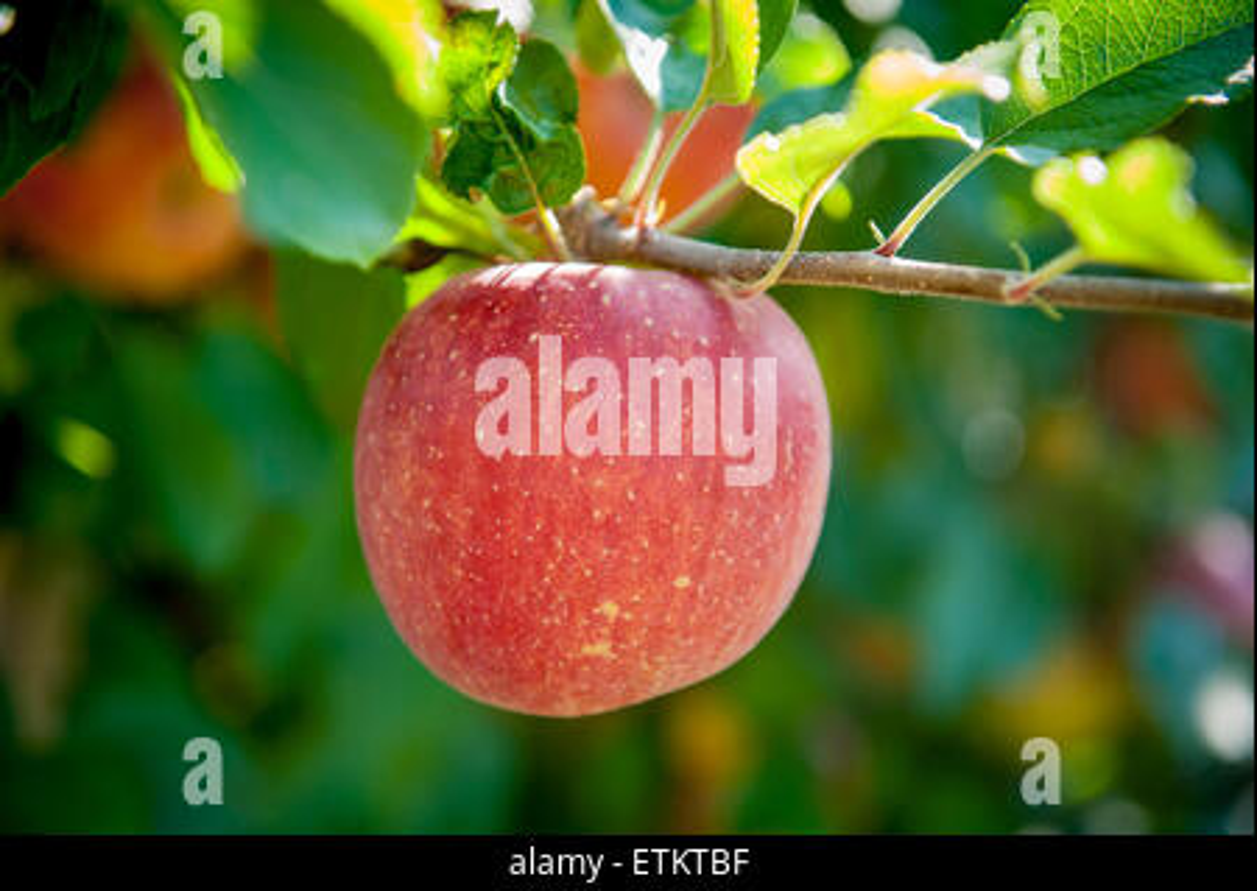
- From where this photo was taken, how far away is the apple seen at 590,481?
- approx. 33.7 centimetres
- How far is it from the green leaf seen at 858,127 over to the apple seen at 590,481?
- approx. 7.4 centimetres
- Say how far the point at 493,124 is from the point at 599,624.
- approx. 8.6 centimetres
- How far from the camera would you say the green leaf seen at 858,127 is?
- approx. 31.0 centimetres
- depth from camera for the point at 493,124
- approx. 34.1 centimetres
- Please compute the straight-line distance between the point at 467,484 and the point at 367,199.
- approx. 5.5 centimetres
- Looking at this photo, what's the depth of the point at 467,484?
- approx. 33.9 centimetres
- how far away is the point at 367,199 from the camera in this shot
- approx. 30.9 centimetres
